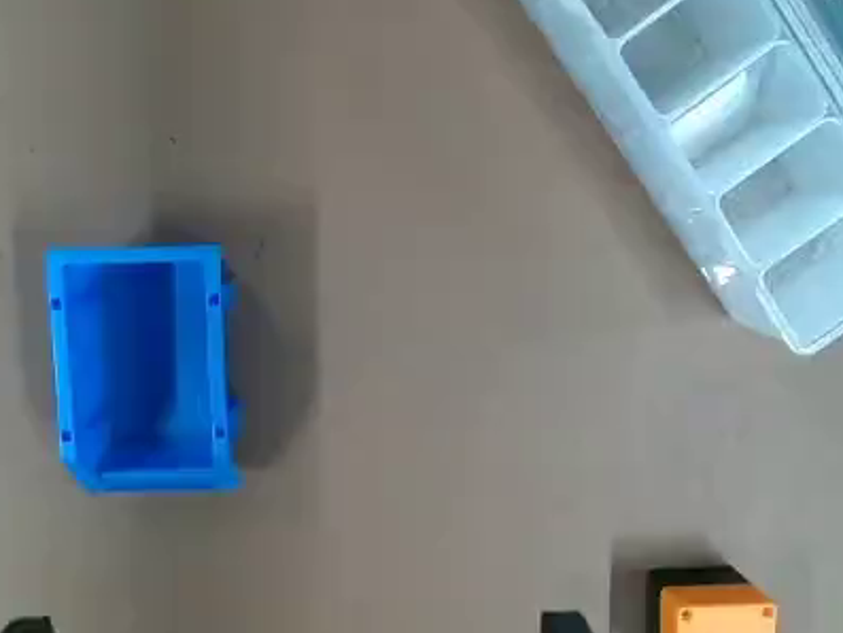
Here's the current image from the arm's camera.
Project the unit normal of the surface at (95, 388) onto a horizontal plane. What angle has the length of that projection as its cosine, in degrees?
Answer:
around 7 deg
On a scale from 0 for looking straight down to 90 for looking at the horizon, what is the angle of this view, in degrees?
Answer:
around 9 deg
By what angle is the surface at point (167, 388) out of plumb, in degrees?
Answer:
around 90 deg
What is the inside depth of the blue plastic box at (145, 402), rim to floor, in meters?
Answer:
around 0.076 metres
